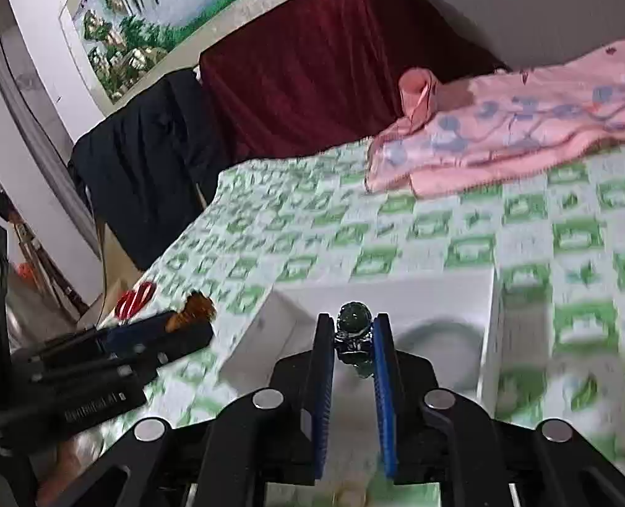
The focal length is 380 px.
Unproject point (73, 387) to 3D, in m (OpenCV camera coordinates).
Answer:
(-0.106, 0.059, 0.136)

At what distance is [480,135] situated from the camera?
0.429 meters

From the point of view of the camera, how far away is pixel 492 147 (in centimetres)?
38.5

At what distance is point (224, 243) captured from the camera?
57.5cm

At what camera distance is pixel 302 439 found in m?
0.072

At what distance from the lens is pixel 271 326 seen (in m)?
0.316

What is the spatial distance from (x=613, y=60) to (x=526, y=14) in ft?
0.640

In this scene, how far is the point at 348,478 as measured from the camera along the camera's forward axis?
0.202m

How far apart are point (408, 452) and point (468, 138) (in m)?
0.450

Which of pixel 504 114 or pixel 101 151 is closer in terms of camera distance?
pixel 504 114

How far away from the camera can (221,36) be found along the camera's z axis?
83.5 centimetres

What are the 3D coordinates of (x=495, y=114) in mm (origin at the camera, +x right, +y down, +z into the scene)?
(242, -185, 442)

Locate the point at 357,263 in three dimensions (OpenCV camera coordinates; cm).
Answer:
(4.4, 1.0, 37.4)

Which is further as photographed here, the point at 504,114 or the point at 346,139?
the point at 346,139

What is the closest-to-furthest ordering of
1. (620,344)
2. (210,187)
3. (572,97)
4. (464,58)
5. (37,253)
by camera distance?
(620,344) → (572,97) → (464,58) → (210,187) → (37,253)

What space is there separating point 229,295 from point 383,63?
1.344 ft

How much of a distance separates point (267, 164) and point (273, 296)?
18.75 inches

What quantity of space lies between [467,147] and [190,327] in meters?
0.369

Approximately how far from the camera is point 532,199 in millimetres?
312

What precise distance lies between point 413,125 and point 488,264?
12.75 inches

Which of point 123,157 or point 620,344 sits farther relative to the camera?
point 123,157

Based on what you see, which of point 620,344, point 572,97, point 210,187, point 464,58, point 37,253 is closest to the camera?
point 620,344

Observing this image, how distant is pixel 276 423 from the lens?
0.077m
